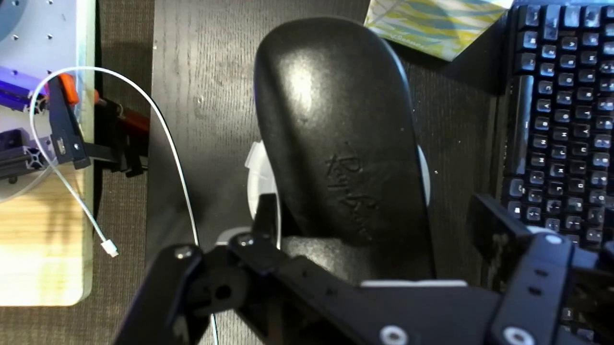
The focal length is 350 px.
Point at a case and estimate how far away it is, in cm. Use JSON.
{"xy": [335, 114], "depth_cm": 14.3}
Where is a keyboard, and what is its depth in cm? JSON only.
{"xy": [562, 120], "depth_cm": 36.5}
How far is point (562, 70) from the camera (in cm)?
37.0
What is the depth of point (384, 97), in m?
0.142
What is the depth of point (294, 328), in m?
0.102
